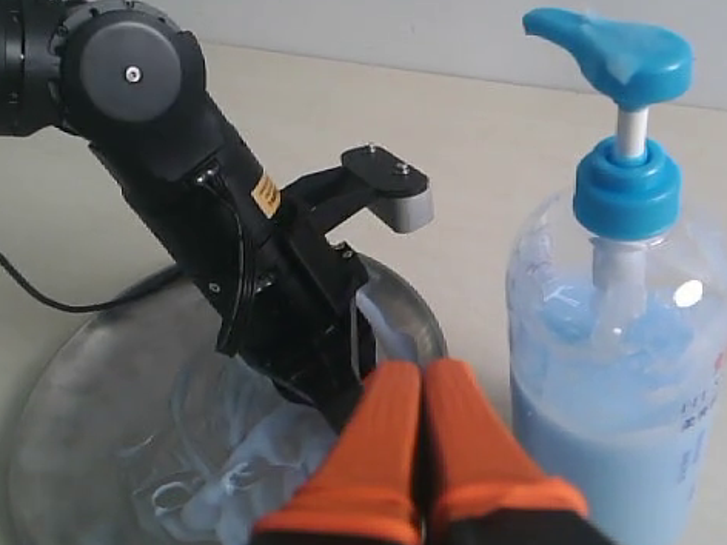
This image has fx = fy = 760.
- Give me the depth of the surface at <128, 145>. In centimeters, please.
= 31.5
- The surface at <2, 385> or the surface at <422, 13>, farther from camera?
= surface at <422, 13>
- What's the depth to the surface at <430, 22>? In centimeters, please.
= 67.9
